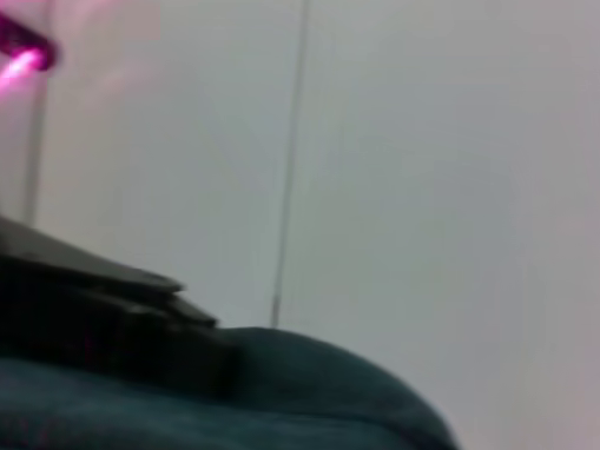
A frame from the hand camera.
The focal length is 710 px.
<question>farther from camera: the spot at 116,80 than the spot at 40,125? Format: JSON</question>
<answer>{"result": false}</answer>
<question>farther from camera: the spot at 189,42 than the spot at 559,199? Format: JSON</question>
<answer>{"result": true}</answer>
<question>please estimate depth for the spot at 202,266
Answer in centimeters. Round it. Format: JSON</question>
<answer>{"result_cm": 75}</answer>
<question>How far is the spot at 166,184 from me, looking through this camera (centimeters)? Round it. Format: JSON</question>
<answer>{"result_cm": 81}</answer>
